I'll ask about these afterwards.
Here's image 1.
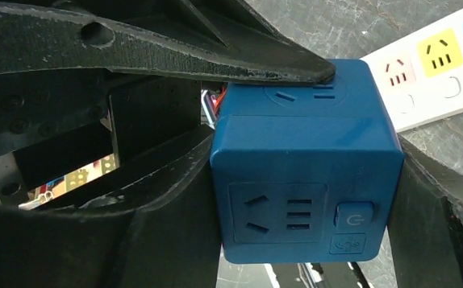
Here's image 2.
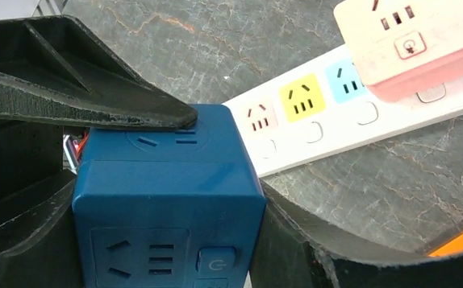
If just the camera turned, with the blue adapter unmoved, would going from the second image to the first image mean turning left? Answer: Yes
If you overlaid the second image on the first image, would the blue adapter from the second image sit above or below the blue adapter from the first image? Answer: Below
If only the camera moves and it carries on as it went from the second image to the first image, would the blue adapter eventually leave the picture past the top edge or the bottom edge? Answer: The top edge
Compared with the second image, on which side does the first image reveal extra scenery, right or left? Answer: Left
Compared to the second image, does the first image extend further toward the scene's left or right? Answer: Left
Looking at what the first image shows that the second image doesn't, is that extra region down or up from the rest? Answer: Down
